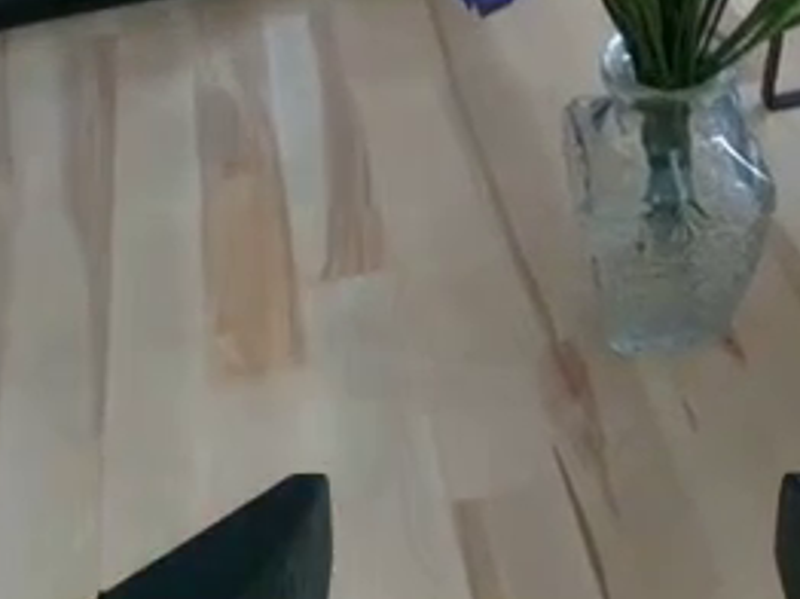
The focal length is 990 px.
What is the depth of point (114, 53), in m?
0.587
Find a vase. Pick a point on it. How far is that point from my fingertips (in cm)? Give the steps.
Where the fingertips would meet: pixel (576, 526), depth ≈ 10.9 cm
Vase: pixel (661, 148), depth ≈ 33.1 cm
Ahead = object depth - fingertip depth = 33.1 - 10.9 = 22.2 cm
Right of the fingertips ≈ 5.0 cm
Down from the fingertips ≈ -8.8 cm
Total distance = √(ahead² + right² + down²) = √(22.2² + 5.0² + (-8.8)²) = 24.4 cm
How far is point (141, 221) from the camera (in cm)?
48.8
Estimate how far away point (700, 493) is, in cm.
36.4
